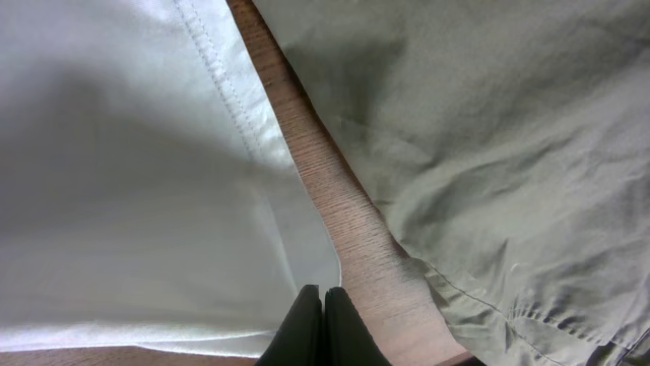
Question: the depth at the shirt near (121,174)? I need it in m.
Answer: 0.161 m, roughly.

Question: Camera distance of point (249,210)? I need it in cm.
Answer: Approximately 18.5 cm.

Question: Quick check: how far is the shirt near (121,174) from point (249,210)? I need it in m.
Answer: Close to 0.066 m.

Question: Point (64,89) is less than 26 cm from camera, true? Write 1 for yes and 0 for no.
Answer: 1

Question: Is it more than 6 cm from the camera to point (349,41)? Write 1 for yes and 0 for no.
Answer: 1

